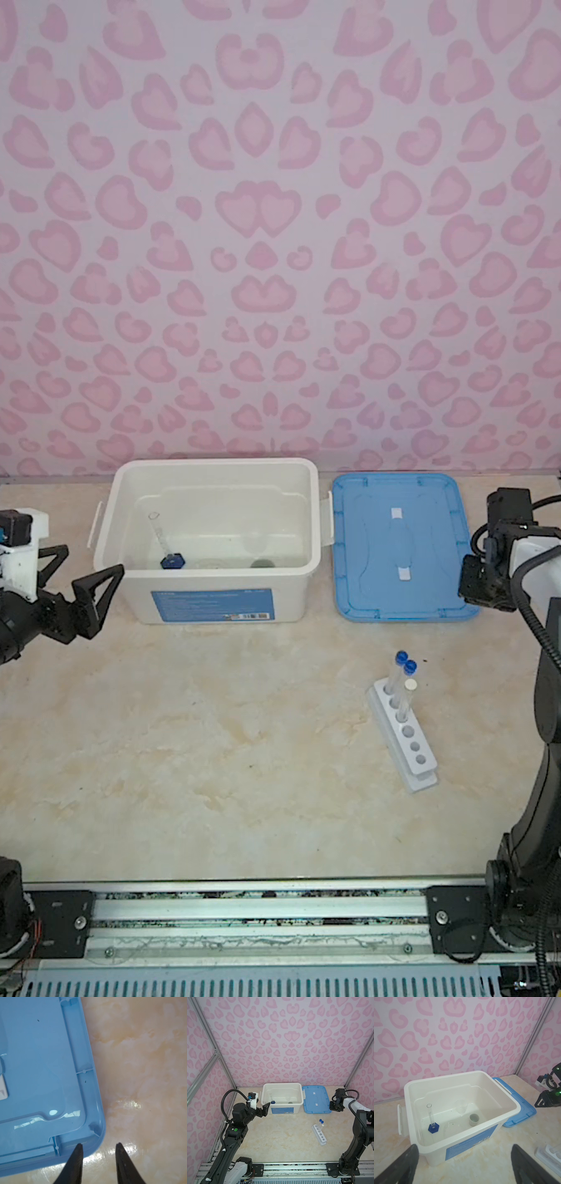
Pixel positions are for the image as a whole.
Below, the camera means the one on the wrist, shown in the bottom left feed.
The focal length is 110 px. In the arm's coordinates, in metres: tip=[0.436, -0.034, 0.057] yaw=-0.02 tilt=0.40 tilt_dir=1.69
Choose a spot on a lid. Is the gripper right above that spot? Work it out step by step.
Lid: at (28, 1075)
Spot straight below the gripper: (98, 1131)
Error right in the image ≈ -0.086 m
Error up in the image ≈ 0.062 m
Image right, in the arm's axes = (cos(yaw), sin(yaw)) = (cos(-0.02), sin(-0.02)) = (1.000, -0.020)
Image up, in the arm's axes = (-sin(yaw), cos(yaw)) = (0.020, 1.000)
Move = error right · image right + error up · image up = -0.086 · (1.000, -0.020) + 0.062 · (0.020, 1.000) = (-0.085, 0.064) m
Goal = tip + move = (0.436, -0.034) + (-0.085, 0.064) = (0.351, 0.030) m
Distance to move = √((-0.085)² + 0.064²) = 0.106 m
Lined up (within 0.02 m)? 0.106 ≥ 0.02, so no
